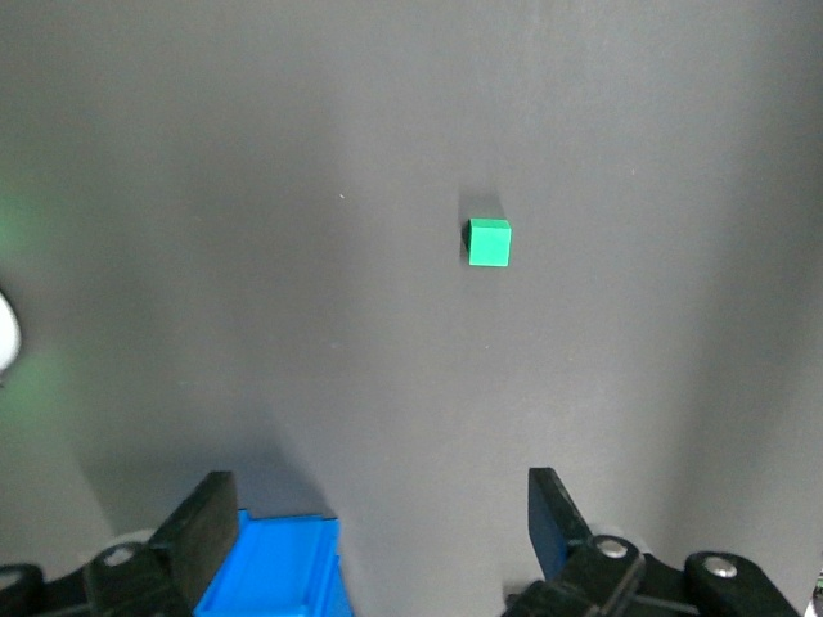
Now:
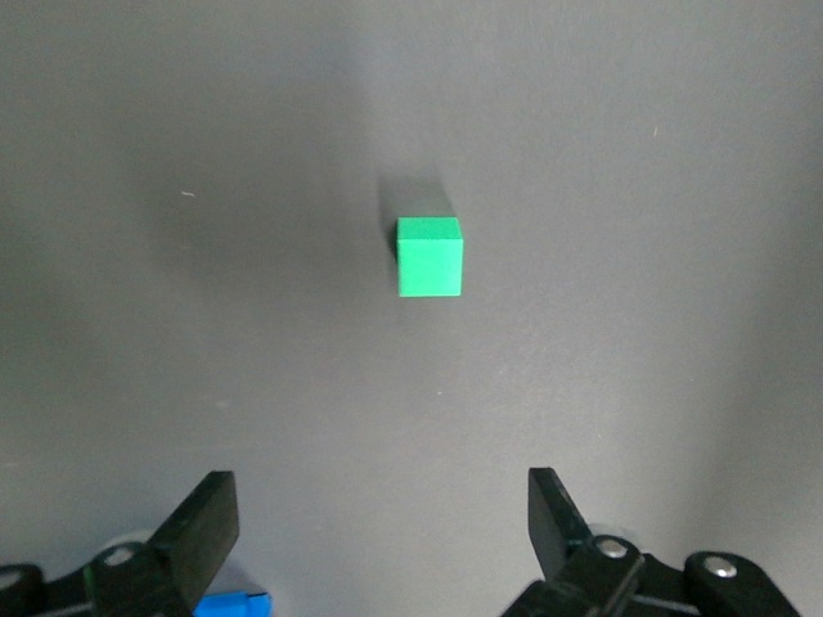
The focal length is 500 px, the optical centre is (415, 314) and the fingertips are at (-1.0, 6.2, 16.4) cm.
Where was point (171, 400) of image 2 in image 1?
[300, 340]
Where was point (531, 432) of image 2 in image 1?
[550, 385]
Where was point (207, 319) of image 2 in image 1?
[336, 281]
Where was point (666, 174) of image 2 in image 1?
[641, 198]
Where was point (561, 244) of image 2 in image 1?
[573, 241]
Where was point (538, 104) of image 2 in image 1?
[560, 152]
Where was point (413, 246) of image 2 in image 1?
[479, 231]
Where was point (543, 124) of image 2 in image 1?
[563, 164]
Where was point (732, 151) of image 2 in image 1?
[683, 187]
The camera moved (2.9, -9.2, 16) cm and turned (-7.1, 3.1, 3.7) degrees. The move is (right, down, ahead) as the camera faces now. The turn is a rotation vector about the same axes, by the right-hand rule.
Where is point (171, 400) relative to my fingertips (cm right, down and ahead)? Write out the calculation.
Same point in image 1: (300, 340)
Lens distortion: small
Corrected for the turn = (300, 340) rotated by (7.1, -3.1, -3.7) degrees = (271, 286)
Parallax in y = 286 - 400 = -114 px
Pixels from centre = 286 - 314 = -28 px
Depth = (focal length * move down - pixels from centre * move ahead) / parallax = (500 * (-9.2) - (-28) * 16) / (-114) = (-4600 - (-448)) / (-114) = -4152 / (-114) = 36.4 cm
Right of the camera = (x - centre x) * depth / focal length = (171 - 415) * 36.4 / 500 = -17.8 cm
Down from the camera = (y - centre y) * depth / focal length = (400 - 314) * 36.4 / 500 = 6.3 cm
From the fingertips = (right, down, depth) - fingertips = (-17.8, 6.3, 36.4) - (-1.0, 6.2, 16.4) = (-16.8, 0.1, 20.0) cm
Would the fingertips close on that exact spot? no
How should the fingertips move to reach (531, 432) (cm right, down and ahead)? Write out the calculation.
Same point in image 1: (550, 385)
Lens distortion: small
Corrected for the turn = (550, 385) rotated by (7.1, -3.1, -3.7) degrees = (523, 314)
Parallax in y = 314 - 432 = -118 px
Pixels from centre = 314 - 314 = 0 px
Depth = (focal length * move down - pixels from centre * move ahead) / parallax = (500 * (-9.2) - 0 * 16) / (-118) = (-4600 - 0) / (-118) = -4600 / (-118) = 39.0 cm
Right of the camera = (x - centre x) * depth / focal length = (531 - 415) * 39.0 / 500 = 9.0 cm
Down from the camera = (y - centre y) * depth / focal length = (432 - 314) * 39.0 / 500 = 9.2 cm
From the fingertips = (right, down, depth) - fingertips = (9.0, 9.2, 39.0) - (-1.0, 6.2, 16.4) = (10.0, 3.0, 22.6) cm
Would the fingertips close on that exact spot? no
